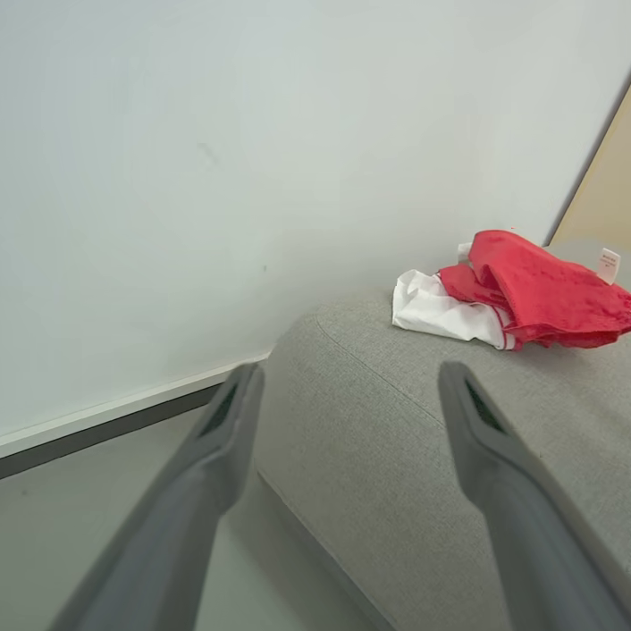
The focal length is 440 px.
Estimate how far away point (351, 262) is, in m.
0.889
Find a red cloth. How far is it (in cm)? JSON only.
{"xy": [576, 311], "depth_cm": 43.6}
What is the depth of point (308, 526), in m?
0.517
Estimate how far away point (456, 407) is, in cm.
9.6
